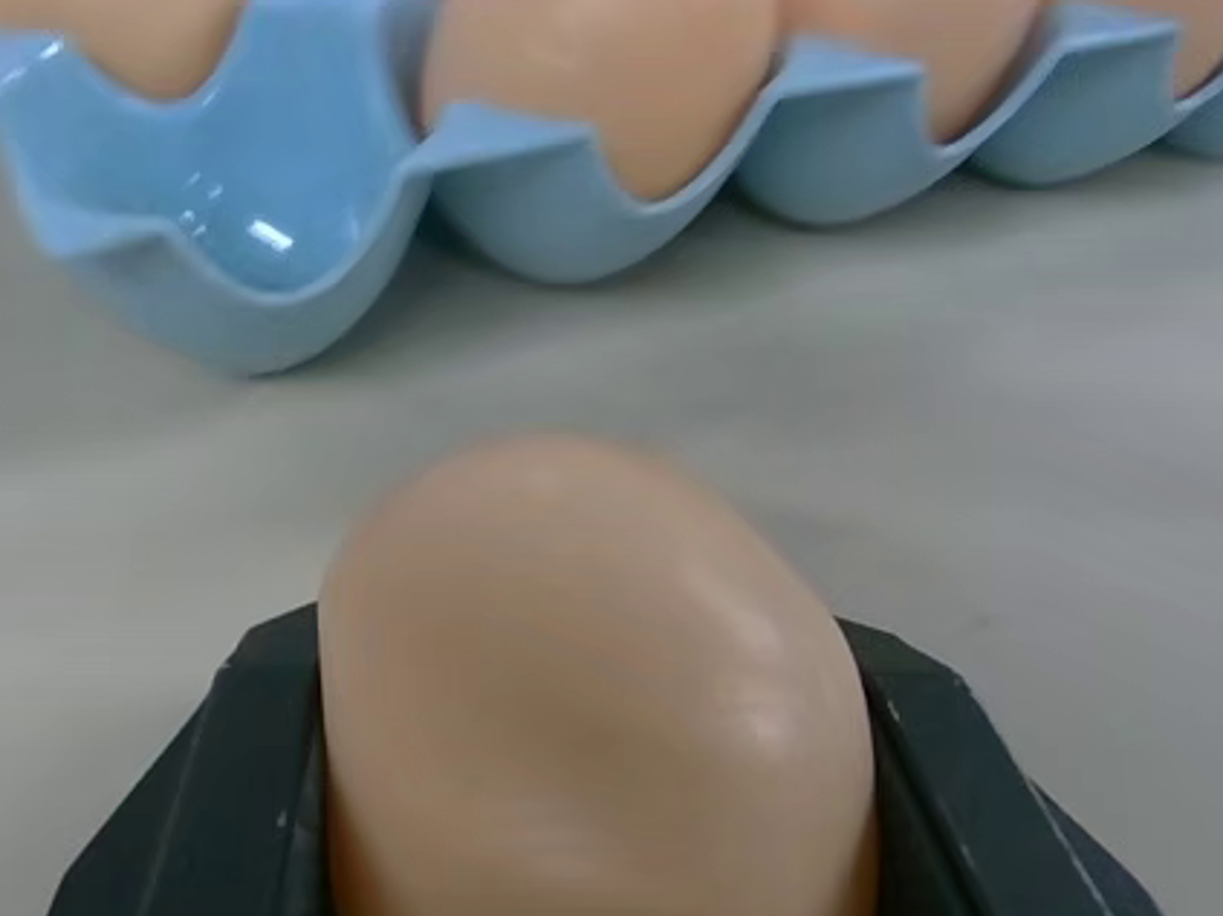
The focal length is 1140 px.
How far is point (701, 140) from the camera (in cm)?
12.9
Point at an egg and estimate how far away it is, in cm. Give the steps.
Position in the image: (605, 833)
Opposite edges: (331, 790), (872, 768)
Size in the image = sqrt((872 - 331)^2 + (790 - 768)^2) = 541 px
Real size: about 3.4 cm
Distance = focal length * real size / size in the image = 1140 * 3.4 / 541 = 7.2 cm
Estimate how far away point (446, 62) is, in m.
0.13
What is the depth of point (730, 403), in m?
0.14
